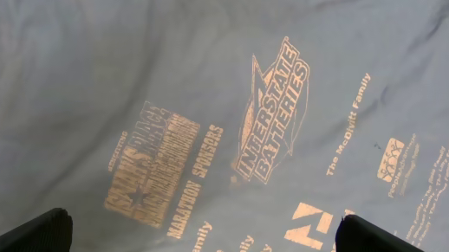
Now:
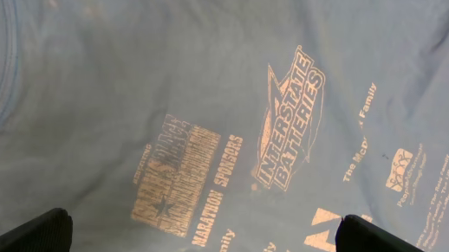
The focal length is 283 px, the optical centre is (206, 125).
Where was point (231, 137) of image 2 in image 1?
[211, 127]
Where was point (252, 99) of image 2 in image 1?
[234, 89]
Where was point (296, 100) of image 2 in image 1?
[280, 92]
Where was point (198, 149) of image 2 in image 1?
[177, 138]
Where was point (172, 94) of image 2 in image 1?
[151, 81]
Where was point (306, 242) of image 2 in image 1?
[286, 236]
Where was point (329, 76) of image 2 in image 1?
[317, 68]
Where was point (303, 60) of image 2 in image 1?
[290, 51]
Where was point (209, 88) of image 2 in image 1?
[189, 77]
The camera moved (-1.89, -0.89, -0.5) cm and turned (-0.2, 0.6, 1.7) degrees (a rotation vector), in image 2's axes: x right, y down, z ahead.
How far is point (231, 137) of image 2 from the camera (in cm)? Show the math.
In image 1: (211, 127)
Lens distortion: small
Without the rotation = (211, 127) rotated by (0.2, -0.6, -1.7) degrees = (208, 126)
Shift in x = 208 - 231 = -23 px
Pixels from centre = 208 - 206 = 2 px
Depth = (focal length × move right - pixels from centre × move ahead) / shift = (283 × (-1.89) - 2 × (-0.5)) / (-23) = (-534.87 - (-1)) / (-23) = -533.87 / (-23) = 23.2 cm
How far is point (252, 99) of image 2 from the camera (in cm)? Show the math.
In image 1: (234, 89)
Lens distortion: small
Without the rotation = (234, 89) rotated by (0.2, -0.6, -1.7) degrees = (230, 87)
Shift in x = 230 - 252 = -22 px
Pixels from centre = 230 - 206 = 24 px
Depth = (focal length × move right - pixels from centre × move ahead) / shift = (283 × (-1.89) - 24 × (-0.5)) / (-22) = (-534.87 - (-12)) / (-22) = -522.87 / (-22) = 23.8 cm
